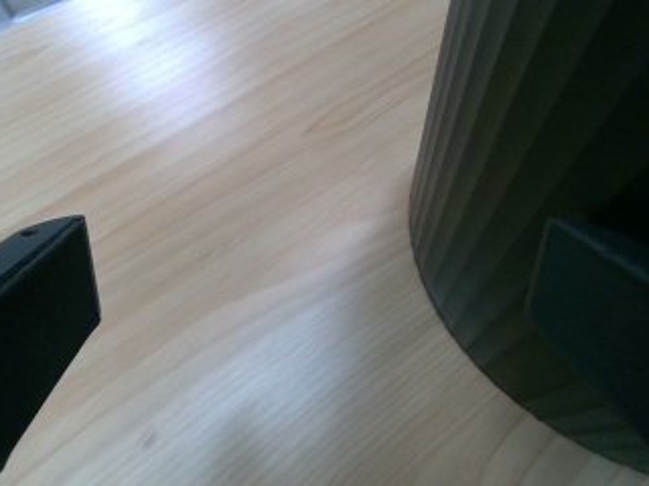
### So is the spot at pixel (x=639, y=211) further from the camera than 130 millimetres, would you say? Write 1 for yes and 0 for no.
0

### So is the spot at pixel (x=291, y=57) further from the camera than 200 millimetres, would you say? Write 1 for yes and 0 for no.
1

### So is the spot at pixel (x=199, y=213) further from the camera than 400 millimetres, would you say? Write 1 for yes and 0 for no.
0

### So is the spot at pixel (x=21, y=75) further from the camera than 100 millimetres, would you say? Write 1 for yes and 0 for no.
1

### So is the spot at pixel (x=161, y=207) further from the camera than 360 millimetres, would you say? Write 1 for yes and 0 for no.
0

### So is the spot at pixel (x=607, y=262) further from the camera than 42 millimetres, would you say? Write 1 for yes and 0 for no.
1

